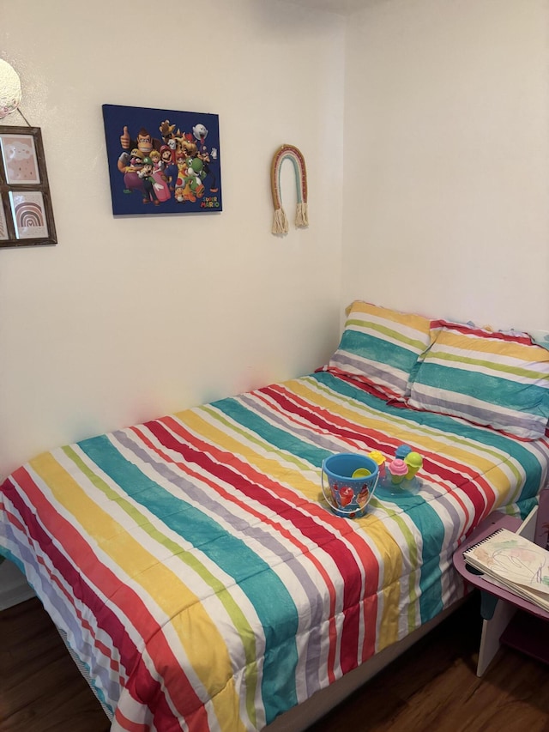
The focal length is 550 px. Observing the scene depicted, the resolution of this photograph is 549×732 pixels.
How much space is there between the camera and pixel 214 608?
1352 millimetres

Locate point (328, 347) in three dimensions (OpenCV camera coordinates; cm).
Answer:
(31, -11, 320)

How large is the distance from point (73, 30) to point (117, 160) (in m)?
0.46

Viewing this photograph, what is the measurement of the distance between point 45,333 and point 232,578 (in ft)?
4.09

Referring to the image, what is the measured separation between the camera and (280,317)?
291cm

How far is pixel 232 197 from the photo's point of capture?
2582 millimetres

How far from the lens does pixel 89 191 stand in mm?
2156

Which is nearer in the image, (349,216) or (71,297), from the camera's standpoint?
(71,297)

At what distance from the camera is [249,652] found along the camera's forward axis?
1335 mm

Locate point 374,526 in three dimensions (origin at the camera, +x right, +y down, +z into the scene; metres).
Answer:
(0.30, 0.48, 1.67)

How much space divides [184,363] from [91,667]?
139cm

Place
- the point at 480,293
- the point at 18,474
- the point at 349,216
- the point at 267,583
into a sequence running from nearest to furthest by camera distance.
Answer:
the point at 267,583 < the point at 18,474 < the point at 480,293 < the point at 349,216

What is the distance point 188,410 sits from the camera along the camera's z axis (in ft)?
8.41

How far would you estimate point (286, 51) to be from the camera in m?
2.60

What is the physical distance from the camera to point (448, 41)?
7.86 feet

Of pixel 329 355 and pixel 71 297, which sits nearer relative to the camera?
pixel 71 297

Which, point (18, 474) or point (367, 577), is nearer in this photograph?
point (367, 577)

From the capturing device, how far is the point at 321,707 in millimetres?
1648

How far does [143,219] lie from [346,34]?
1.48 meters

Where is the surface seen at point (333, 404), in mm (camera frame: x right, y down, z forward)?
(274, 180, 2586)

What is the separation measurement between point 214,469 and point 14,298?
3.19 ft

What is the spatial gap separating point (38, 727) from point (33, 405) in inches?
42.7

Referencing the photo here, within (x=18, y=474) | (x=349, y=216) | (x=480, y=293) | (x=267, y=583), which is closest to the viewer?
(x=267, y=583)
